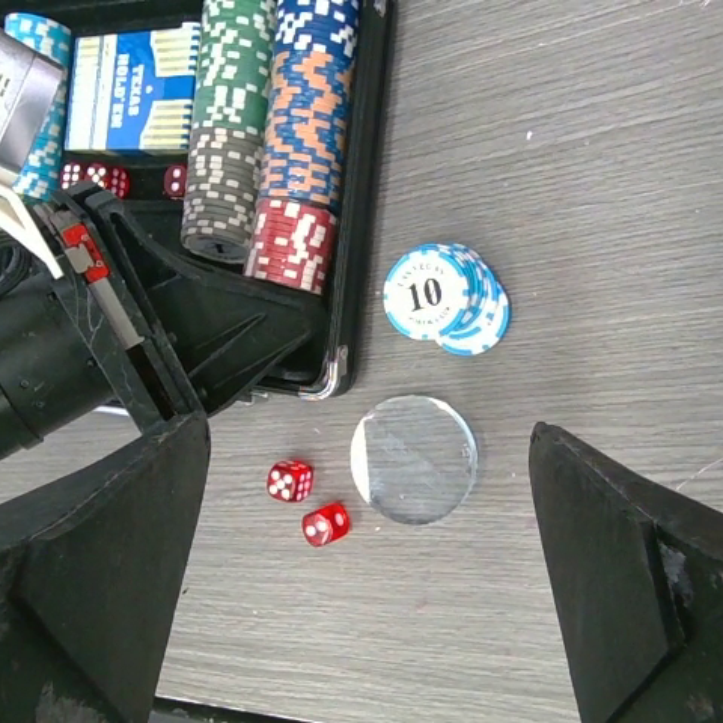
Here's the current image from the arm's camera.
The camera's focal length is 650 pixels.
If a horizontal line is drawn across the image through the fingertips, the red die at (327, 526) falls below it.
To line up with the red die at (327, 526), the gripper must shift left.
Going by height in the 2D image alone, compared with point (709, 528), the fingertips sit higher.
